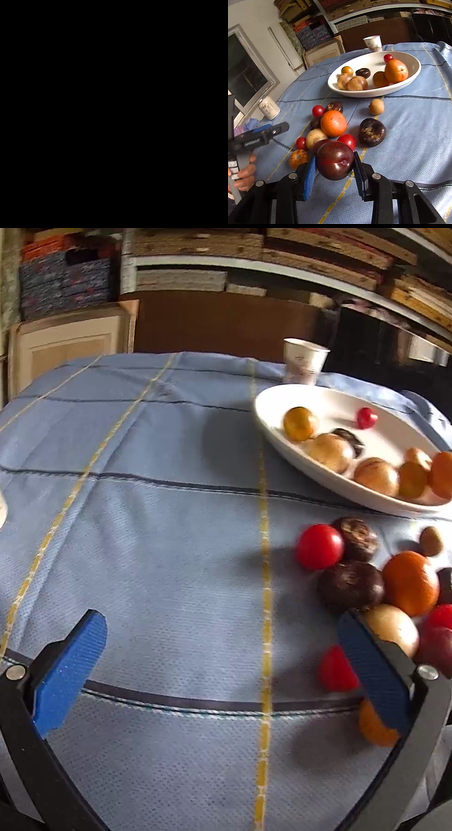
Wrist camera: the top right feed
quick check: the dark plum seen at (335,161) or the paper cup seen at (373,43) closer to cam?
The dark plum is closest.

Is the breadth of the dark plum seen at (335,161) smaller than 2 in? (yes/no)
yes

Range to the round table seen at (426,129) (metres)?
Close to 0.132 m.

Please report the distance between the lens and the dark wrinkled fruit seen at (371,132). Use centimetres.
I'd say 15.8 cm.

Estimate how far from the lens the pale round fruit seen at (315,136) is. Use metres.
Estimated at 0.189 m.

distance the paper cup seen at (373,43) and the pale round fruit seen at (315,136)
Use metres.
About 0.427 m apart.

